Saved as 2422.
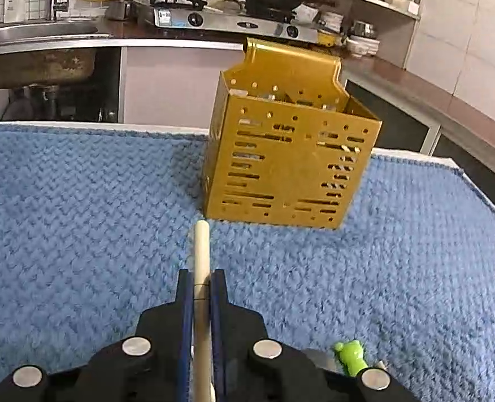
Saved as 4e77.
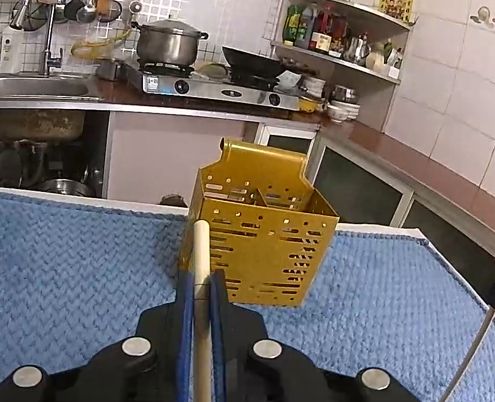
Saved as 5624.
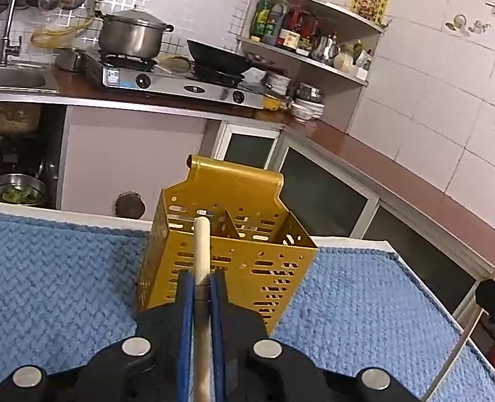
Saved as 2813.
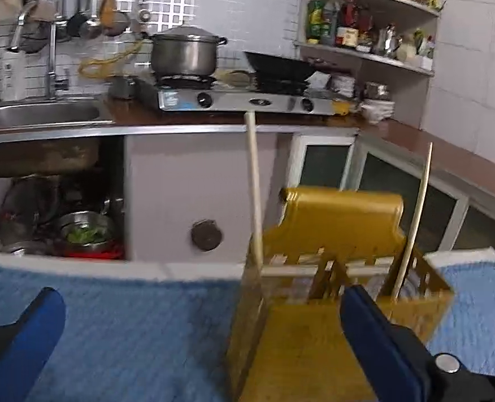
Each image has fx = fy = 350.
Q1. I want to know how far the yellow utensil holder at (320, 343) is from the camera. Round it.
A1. Roughly 21 cm.

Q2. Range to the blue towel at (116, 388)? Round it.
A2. The blue towel at (116, 388) sits about 24 cm away.

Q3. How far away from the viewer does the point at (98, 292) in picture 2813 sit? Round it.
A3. Looks like 34 cm.

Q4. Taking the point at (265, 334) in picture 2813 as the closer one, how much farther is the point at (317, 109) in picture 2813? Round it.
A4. Close to 112 cm.

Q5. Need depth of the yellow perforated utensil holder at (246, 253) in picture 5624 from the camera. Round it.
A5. Roughly 31 cm.

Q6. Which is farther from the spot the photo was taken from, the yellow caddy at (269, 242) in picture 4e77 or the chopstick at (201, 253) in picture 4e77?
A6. It's the yellow caddy.

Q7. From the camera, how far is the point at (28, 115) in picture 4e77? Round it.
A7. It's roughly 95 cm from the lens.

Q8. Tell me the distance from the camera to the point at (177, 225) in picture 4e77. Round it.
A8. Around 51 cm.

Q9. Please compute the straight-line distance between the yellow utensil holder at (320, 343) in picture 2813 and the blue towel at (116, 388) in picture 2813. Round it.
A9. Looks like 17 cm.

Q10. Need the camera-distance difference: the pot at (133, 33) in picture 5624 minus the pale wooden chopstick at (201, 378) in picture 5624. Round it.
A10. The pot at (133, 33) in picture 5624 is farther by 99 cm.

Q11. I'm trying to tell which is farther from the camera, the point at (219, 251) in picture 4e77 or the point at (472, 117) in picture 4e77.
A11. Looks like the point at (472, 117) in picture 4e77.

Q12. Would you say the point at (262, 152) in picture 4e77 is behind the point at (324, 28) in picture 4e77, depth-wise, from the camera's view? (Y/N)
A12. N

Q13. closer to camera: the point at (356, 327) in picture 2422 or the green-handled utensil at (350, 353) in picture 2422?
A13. The green-handled utensil at (350, 353) in picture 2422 is closest.

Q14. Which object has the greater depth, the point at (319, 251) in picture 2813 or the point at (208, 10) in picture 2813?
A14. The point at (208, 10) in picture 2813, I'd say.

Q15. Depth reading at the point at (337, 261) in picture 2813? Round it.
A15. I'd say 27 cm.

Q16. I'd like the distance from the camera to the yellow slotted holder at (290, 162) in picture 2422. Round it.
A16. Estimated at 32 cm.

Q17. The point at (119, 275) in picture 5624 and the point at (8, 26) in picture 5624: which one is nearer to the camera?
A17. The point at (119, 275) in picture 5624 is in front.

